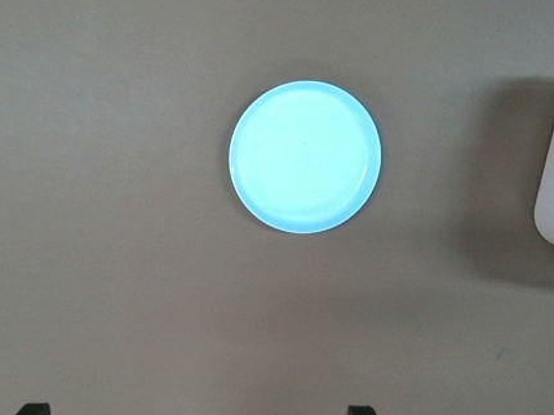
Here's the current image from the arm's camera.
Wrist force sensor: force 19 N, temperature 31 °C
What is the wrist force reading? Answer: The wrist force reading is 19 N.
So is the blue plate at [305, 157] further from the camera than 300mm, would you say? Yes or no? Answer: yes
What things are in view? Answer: Blue plate, part of a white object, black gripper tips
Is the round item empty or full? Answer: Empty
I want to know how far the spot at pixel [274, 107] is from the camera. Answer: 629mm
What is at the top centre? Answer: A light blue plate
